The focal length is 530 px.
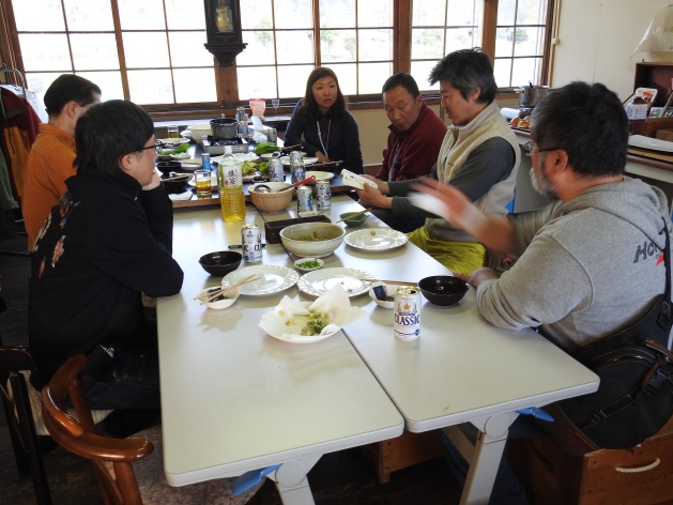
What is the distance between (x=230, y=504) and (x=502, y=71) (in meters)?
5.76

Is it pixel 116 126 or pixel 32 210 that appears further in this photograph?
pixel 32 210

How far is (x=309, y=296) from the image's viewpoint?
153 centimetres

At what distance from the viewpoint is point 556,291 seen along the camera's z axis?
119 centimetres

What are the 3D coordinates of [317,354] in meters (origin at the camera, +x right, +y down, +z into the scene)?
(-0.05, 0.24, 1.25)

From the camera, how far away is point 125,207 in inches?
57.3

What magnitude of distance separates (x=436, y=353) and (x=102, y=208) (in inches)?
37.6

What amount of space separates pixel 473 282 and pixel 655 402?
0.54 meters

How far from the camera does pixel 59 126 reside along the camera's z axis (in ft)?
7.54

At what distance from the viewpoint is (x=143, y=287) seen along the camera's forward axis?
1.48m

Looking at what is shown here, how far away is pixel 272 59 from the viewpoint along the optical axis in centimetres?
531

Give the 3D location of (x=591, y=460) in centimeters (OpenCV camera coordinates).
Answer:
(64, 53, 134)

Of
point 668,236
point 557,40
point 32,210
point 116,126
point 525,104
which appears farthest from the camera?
point 557,40

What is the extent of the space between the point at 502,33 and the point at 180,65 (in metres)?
3.39

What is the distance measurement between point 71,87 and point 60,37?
3.06 meters

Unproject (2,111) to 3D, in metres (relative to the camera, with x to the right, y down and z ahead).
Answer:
(-2.14, -0.90, 3.40)

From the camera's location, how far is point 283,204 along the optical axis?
240 centimetres

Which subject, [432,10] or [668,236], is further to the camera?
[432,10]

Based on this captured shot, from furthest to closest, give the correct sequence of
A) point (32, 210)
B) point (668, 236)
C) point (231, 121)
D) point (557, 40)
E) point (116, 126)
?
point (557, 40) → point (231, 121) → point (32, 210) → point (116, 126) → point (668, 236)

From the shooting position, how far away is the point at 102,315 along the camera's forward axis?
58.8 inches

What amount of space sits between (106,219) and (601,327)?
1292mm

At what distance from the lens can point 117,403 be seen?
1.46m

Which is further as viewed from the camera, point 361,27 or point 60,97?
point 361,27
